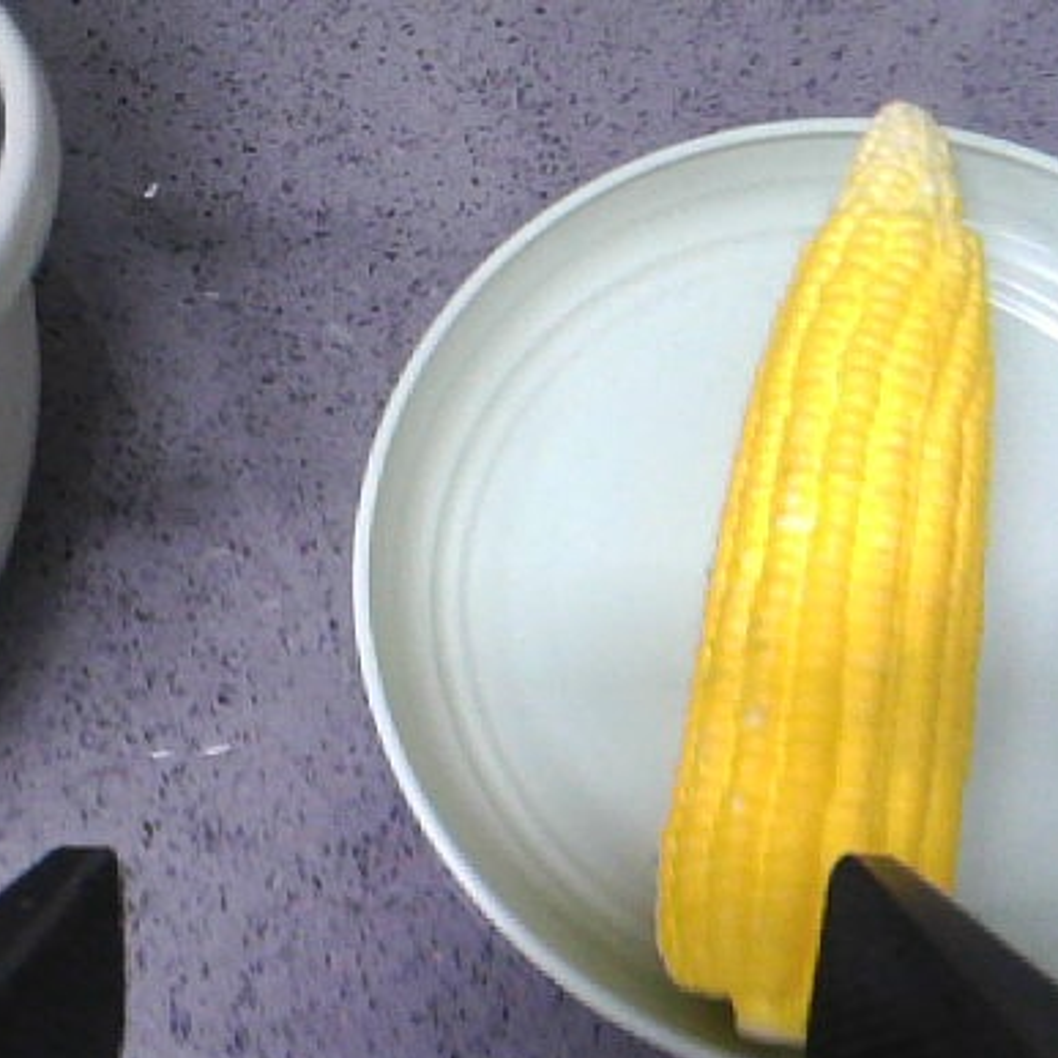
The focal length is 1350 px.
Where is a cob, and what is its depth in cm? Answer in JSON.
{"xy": [829, 703], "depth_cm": 22.3}
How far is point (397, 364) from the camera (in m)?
0.30
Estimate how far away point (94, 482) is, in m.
0.29
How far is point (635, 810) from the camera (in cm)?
26.0
